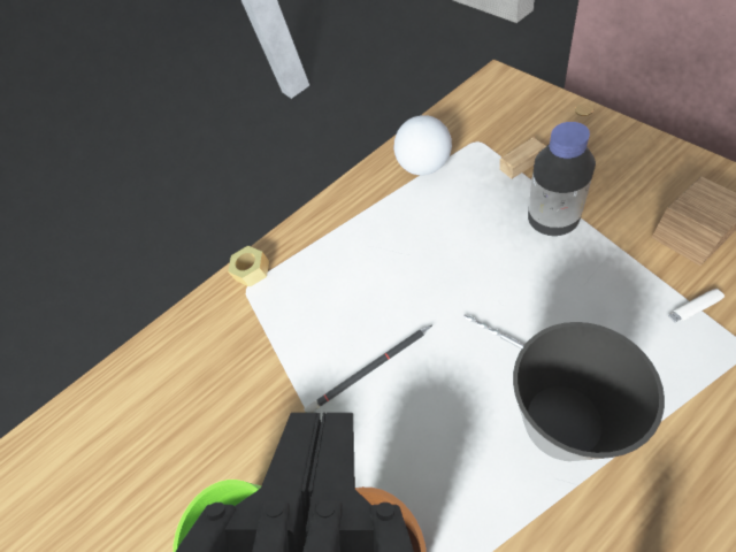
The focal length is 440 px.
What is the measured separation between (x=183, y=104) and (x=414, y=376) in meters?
1.952

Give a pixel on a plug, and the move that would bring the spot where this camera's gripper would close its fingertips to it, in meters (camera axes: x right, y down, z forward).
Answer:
(696, 305), offset (0.299, -0.033, 0.222)

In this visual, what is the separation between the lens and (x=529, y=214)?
1.511 feet

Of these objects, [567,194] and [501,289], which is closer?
[567,194]

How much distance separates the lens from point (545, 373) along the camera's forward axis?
35.3 centimetres

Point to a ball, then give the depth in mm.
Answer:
(422,145), 485 mm

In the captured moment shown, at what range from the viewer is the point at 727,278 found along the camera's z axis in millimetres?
395

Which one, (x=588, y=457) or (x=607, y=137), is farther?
(x=607, y=137)

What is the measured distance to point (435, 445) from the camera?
0.376 m

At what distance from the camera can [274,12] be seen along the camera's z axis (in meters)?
1.538

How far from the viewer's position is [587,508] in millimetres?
331

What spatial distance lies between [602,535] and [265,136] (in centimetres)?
165.7

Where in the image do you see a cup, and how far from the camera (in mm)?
[587, 392], 361 mm

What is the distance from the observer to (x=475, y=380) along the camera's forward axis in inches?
15.63

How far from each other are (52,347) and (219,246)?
23.61 inches

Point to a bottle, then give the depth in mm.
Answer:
[561, 181], 390 mm

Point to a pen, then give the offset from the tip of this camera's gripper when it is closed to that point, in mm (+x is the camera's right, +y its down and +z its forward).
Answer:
(366, 369), offset (15, 30, 258)

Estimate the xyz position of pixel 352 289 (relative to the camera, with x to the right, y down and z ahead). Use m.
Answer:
(-0.017, 0.014, 0.476)

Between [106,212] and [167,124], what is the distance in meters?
0.476

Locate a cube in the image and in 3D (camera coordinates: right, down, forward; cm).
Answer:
(698,221), at (28.3, -4.7, 37.8)

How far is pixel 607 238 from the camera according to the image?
44.2 cm

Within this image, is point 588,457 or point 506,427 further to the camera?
point 506,427

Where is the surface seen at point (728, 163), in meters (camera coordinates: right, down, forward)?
(0.370, -0.115, 0.454)
